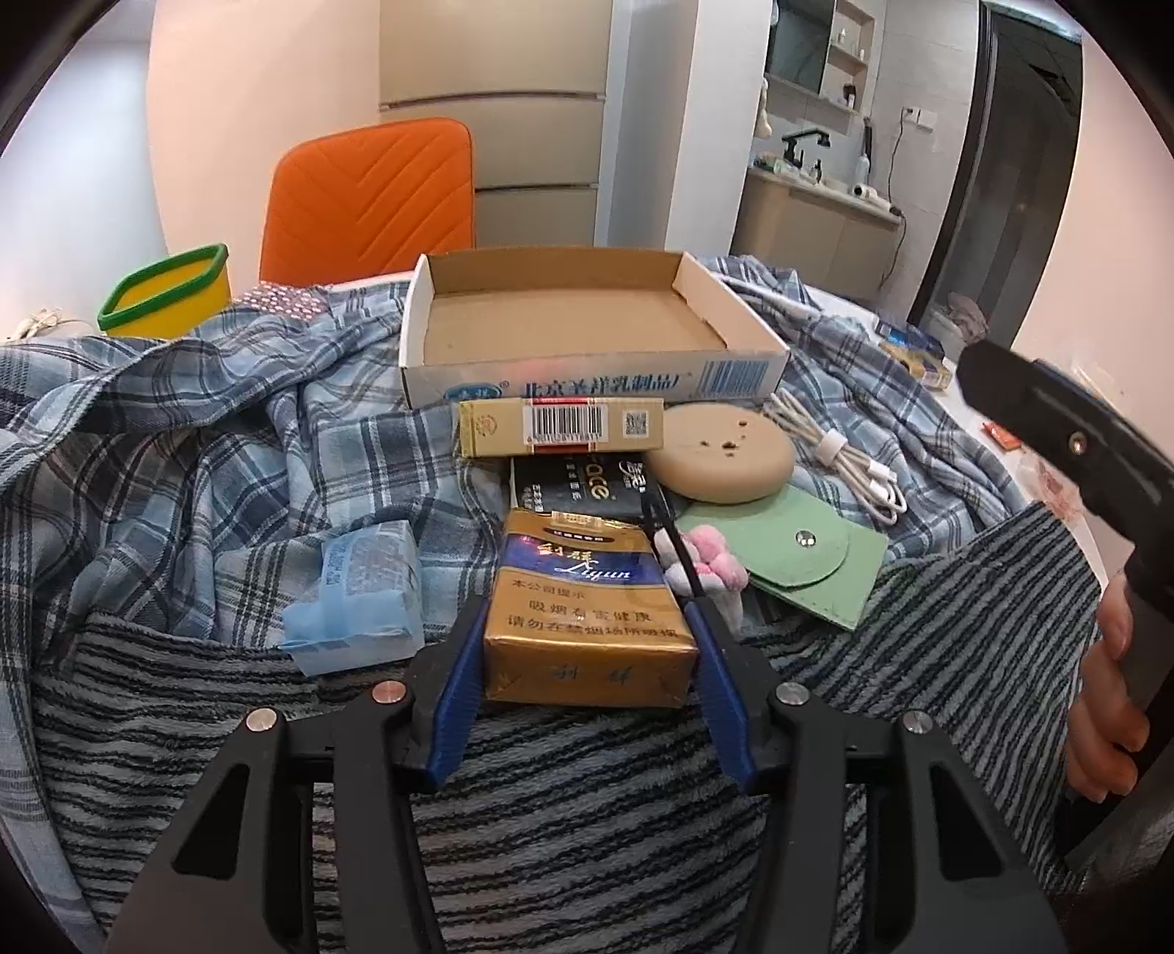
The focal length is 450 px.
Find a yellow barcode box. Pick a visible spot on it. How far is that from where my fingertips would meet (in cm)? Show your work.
Where the fingertips would meet: pixel (583, 607), depth ≈ 13.1 cm
Yellow barcode box: pixel (562, 428), depth ≈ 18.6 cm
Forward = object depth − fingertip depth = 18.6 − 13.1 = 5.5 cm
Right of the fingertips ≈ -0.9 cm
Down from the fingertips ≈ -6.0 cm
Total distance = √(forward² + right² + down²) = √(5.5² + (-0.9)² + (-6.0)²) = 8.2 cm
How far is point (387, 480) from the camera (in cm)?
21.9
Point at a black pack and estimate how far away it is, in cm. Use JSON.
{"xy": [580, 485], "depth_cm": 19.4}
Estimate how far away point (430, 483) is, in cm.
22.0
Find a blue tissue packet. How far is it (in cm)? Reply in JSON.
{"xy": [360, 588], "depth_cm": 12.2}
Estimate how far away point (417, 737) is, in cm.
6.6
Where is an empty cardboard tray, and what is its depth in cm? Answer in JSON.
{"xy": [580, 331], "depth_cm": 33.0}
